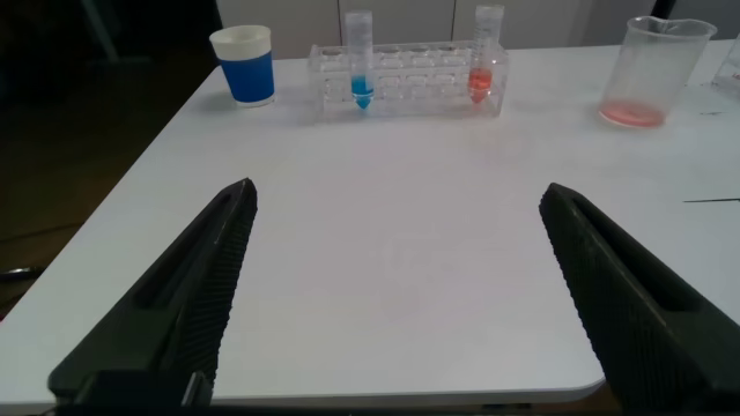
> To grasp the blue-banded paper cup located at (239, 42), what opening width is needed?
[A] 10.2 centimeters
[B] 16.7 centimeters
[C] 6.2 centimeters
[C]
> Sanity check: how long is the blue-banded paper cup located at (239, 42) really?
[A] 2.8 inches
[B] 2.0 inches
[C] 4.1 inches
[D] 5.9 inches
[C]
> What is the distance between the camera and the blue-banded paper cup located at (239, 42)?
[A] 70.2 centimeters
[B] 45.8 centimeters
[B]
